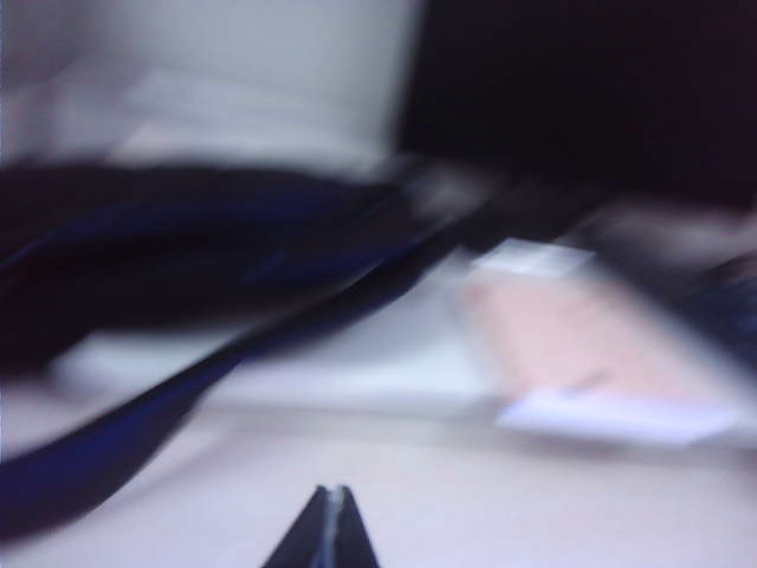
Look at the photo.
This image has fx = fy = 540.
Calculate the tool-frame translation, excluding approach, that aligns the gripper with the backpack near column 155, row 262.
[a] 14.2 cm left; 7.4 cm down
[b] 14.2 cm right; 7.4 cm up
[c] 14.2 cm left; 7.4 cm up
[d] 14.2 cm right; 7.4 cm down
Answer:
[a] 14.2 cm left; 7.4 cm down
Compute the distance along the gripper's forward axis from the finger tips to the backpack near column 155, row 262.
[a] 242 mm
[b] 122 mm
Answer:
[a] 242 mm
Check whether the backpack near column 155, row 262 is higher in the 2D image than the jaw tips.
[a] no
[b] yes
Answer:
[b] yes
